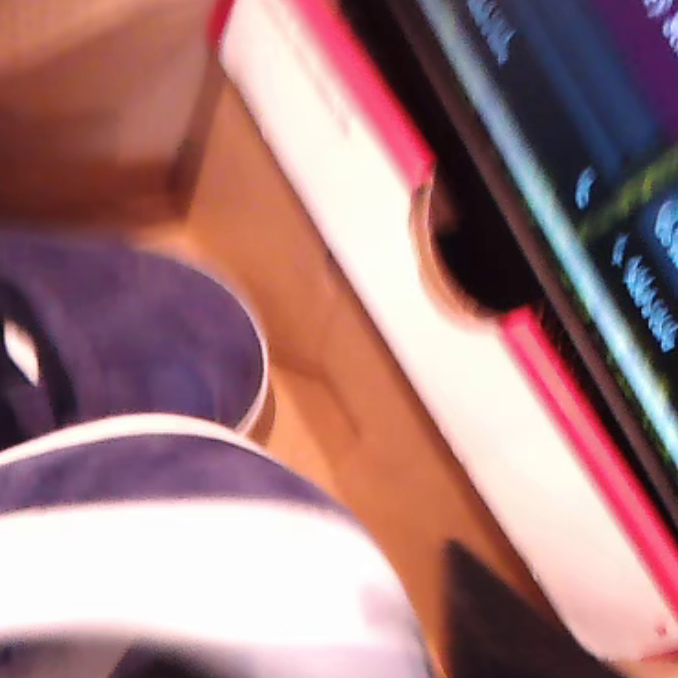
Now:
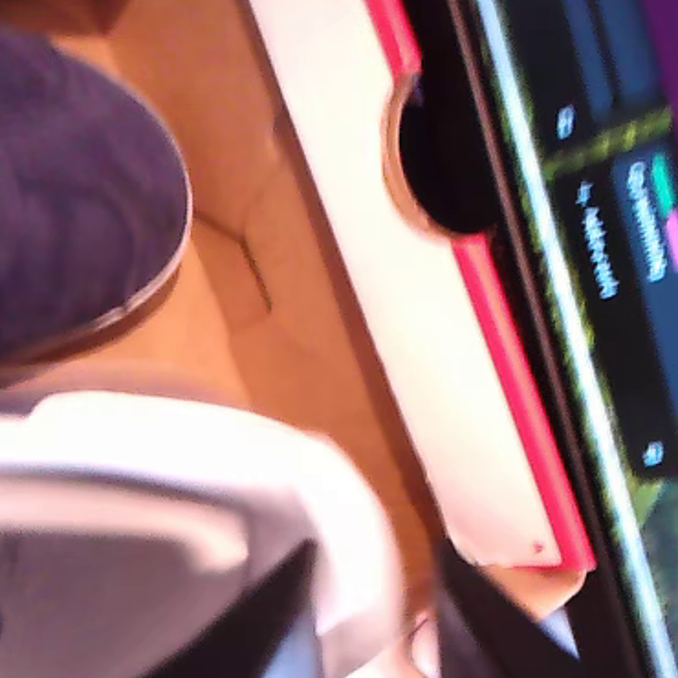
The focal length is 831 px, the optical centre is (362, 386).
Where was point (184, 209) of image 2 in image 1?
[259, 360]
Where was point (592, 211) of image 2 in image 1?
[631, 266]
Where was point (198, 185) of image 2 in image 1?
[279, 337]
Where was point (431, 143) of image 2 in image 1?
[464, 244]
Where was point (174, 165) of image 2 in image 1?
[244, 321]
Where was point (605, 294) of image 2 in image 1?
[666, 346]
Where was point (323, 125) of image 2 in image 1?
[362, 252]
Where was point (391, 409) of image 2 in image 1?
[484, 510]
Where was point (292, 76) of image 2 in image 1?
[328, 217]
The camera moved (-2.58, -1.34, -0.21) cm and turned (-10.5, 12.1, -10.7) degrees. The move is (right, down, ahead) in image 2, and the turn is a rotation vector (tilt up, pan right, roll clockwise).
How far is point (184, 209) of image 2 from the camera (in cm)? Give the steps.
Same point in image 1: (259, 360)
Lens distortion: small
With the camera's turn undone = (259, 360) rotated by (10.5, -12.1, 10.7) degrees = (91, 162)
Disparity in x = 91 - 184 = -93 px
Pixels from centre = 91 - 362 = -271 px
Depth = (focal length * move right - pixels from centre * move ahead) / disparity = (831 * (-2.58) - (-271) * (-0.21)) / (-93) = (-2143.98 - 56.91) / (-93) = -2200.89 / (-93) = 23.7 cm
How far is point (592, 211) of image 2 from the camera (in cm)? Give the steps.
Same point in image 1: (631, 266)
Lens distortion: small
With the camera's turn undone = (631, 266) rotated by (10.5, -12.1, 10.7) degrees = (485, 151)
Disparity in x = 485 - 592 = -107 px
Pixels from centre = 485 - 362 = 123 px
Depth = (focal length * move right - pixels from centre * move ahead) / disparity = (831 * (-2.58) - 123 * (-0.21)) / (-107) = (-2143.98 - (-25.83)) / (-107) = -2118.15 / (-107) = 19.8 cm
